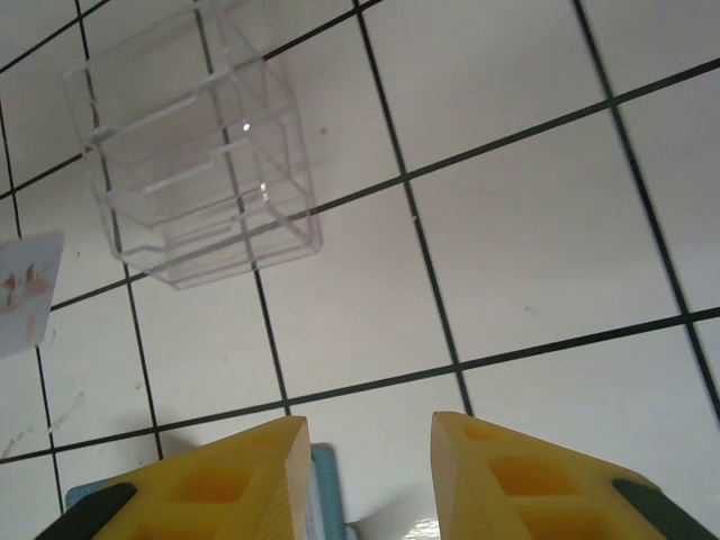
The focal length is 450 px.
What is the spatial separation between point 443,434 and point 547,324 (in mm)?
146

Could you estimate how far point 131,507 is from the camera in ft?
0.191

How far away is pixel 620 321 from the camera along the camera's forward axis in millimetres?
195

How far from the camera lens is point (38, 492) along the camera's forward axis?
32.3 centimetres

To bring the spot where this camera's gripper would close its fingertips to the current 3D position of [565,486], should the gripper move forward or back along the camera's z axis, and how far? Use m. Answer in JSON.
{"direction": "back", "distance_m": 0.029}

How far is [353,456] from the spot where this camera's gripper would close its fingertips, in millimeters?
157

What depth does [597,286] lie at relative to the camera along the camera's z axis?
198 millimetres

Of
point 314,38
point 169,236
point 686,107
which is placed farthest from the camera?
point 169,236

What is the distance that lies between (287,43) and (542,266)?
0.191m

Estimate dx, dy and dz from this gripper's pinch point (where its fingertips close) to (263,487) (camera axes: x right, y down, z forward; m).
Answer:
(-0.016, -0.004, -0.030)

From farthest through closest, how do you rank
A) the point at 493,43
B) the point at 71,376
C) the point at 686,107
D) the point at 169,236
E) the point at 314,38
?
the point at 71,376
the point at 169,236
the point at 314,38
the point at 493,43
the point at 686,107

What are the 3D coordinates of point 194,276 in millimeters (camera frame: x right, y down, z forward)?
(-103, 1, 277)

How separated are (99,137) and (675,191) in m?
0.347

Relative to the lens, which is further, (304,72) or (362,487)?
(304,72)

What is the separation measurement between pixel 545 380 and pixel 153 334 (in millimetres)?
236

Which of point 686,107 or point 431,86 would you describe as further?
point 431,86

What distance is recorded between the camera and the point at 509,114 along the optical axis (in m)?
0.214

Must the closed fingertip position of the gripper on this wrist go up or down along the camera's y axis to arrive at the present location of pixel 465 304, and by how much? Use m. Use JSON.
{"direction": "up", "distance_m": 0.020}

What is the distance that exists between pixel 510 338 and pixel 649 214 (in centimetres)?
8.1

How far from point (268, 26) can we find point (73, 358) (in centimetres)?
26.1

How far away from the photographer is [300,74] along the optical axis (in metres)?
0.255

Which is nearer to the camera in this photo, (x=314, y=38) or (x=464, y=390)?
(x=464, y=390)

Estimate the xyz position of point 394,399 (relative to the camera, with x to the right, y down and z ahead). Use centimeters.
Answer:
(1.8, 6.5, 23.0)

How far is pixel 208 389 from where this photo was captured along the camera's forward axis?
0.272 metres

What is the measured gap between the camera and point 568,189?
0.668 feet

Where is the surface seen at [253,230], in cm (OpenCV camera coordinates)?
(-6.2, -2.6, 26.2)

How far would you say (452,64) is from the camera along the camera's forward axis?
22.4cm
